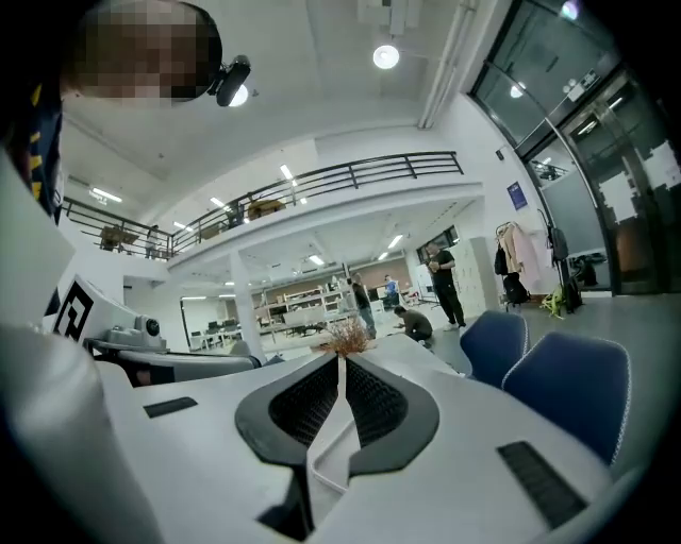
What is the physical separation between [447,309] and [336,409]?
260.2cm

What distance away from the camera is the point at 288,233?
8.789 ft

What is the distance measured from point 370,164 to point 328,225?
1.627m

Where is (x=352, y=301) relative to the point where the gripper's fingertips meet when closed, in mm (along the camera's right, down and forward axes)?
(154, 349, 2448)

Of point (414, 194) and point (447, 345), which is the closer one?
point (447, 345)

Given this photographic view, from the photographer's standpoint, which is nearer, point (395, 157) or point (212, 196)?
point (395, 157)

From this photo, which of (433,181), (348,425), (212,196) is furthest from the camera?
(212,196)

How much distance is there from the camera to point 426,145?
2.867 metres

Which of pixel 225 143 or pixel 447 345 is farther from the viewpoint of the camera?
pixel 225 143

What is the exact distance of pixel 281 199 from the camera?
3.064 m

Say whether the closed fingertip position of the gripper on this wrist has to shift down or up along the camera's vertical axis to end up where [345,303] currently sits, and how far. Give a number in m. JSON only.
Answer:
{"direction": "down", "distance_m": 0.424}

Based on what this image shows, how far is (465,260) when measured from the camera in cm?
308.6

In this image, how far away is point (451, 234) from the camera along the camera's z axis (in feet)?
13.978

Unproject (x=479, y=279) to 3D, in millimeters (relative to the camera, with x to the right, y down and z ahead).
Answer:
(2767, 77, 2730)

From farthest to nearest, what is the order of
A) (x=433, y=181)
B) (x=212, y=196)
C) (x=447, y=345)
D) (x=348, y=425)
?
1. (x=212, y=196)
2. (x=433, y=181)
3. (x=447, y=345)
4. (x=348, y=425)

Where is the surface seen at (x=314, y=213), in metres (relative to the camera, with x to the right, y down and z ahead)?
(-0.502, -1.091, 2.658)

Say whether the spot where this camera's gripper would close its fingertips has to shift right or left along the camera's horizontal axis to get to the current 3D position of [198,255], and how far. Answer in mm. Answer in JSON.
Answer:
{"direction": "left", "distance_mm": 3166}

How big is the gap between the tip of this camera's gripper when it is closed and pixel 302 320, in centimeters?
273.9

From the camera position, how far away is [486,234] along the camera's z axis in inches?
104.54

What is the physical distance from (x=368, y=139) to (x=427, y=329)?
4.056 m

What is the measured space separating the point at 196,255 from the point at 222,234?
3.096 feet

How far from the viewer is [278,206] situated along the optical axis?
3.091 m

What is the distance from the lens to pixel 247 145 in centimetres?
284.6

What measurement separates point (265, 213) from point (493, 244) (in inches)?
187.88

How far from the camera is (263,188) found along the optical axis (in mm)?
2968

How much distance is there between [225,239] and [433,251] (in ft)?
12.455

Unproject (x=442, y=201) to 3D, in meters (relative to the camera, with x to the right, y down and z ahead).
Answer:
(1.834, -1.397, 2.582)
